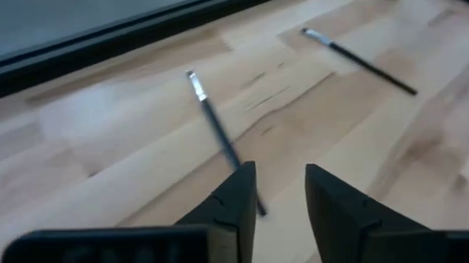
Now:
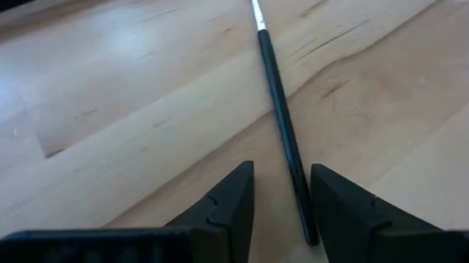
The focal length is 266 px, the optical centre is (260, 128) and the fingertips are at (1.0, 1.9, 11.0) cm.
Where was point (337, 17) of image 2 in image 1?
[270, 85]
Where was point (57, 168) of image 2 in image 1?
[96, 183]
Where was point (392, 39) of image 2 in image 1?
[302, 98]
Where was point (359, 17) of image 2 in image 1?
[283, 85]
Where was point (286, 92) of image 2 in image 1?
[235, 134]
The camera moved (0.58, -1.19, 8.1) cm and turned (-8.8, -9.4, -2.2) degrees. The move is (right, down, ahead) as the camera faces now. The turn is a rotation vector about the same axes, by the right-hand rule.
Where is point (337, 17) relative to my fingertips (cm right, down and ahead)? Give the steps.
In image 1: (270, 85)
Lens distortion: small
Corrected for the turn = (270, 85) rotated by (8.8, 9.4, 2.2) degrees = (318, 42)
Parallax in y = 42 - 17 = 25 px
Pixels from centre = 42 - 128 = -86 px
Depth = (focal length × move down - pixels from centre × move ahead) / parallax = (266 × (-1.19) - (-86) × 8.1) / 25 = (-316.54 - (-696.6)) / 25 = 380.06 / 25 = 15.2 cm
Right of the camera = (x - centre x) × depth / focal length = (337 - 260) × 15.2 / 266 = 4.4 cm
Down from the camera = (y - centre y) × depth / focal length = (17 - 128) × 15.2 / 266 = -6.3 cm
Offset = (right, down, depth) - fingertips = (4.4, -6.3, 15.2) - (1.0, 1.9, 11.0) = (3.4, -8.2, 4.2) cm
Between the fingers? no
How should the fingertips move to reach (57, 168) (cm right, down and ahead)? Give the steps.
In image 1: (96, 183)
Lens distortion: small
Corrected for the turn = (96, 183) rotated by (8.8, 9.4, 2.2) degrees = (152, 134)
Parallax in x = 152 - 57 = 95 px
Pixels from centre = 152 - 260 = -108 px
Depth = (focal length × move right - pixels from centre × move ahead) / parallax = (266 × 0.58 - (-108) × 8.1) / 95 = (154.28 - (-874.8)) / 95 = 1029.08 / 95 = 10.8 cm
Right of the camera = (x - centre x) × depth / focal length = (57 - 260) × 10.8 / 266 = -8.2 cm
Down from the camera = (y - centre y) × depth / focal length = (168 - 128) × 10.8 / 266 = 1.6 cm
Offset = (right, down, depth) - fingertips = (-8.2, 1.6, 10.8) - (1.0, 1.9, 11.0) = (-9.2, -0.3, -0.2) cm
Between the fingers? no
